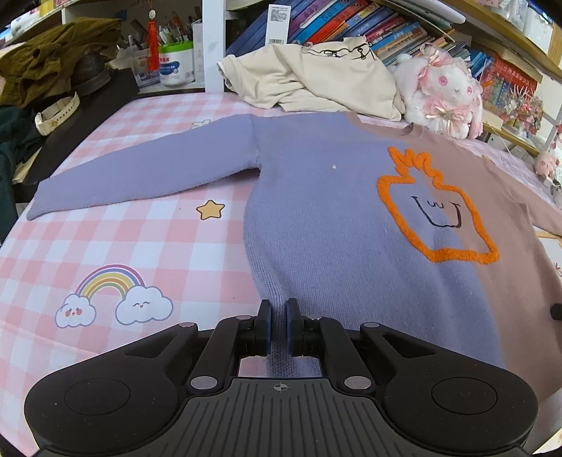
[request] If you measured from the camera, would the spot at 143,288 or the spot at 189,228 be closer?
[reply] the spot at 143,288
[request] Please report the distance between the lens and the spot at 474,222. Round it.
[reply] 25 cm
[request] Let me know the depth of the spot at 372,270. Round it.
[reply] 19 cm
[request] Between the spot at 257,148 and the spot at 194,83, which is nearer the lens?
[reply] the spot at 257,148
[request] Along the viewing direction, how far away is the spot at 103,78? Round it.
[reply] 34 cm
